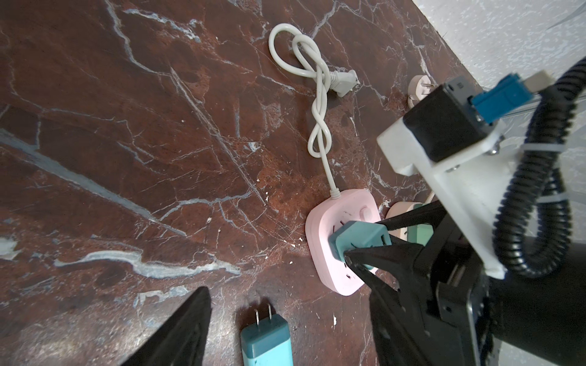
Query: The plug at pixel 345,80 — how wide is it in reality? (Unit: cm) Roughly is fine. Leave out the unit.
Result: 4
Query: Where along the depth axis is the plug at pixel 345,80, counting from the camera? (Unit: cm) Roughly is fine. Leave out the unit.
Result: 25
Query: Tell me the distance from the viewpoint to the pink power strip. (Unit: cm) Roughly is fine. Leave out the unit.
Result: 24
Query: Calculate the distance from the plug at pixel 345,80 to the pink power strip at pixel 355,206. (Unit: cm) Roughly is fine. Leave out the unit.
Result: 14
